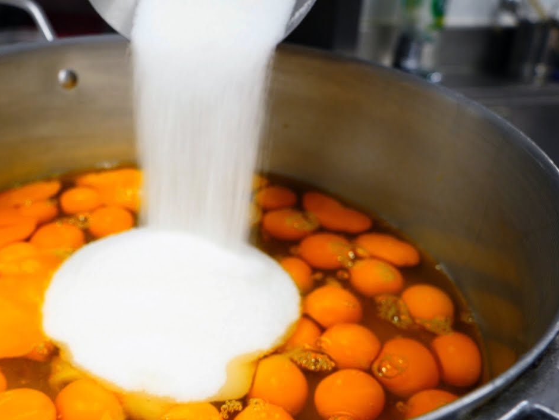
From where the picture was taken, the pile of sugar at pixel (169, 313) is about 52 cm away.
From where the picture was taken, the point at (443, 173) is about 59 cm away.
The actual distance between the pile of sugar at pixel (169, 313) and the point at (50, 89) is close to 21 cm.
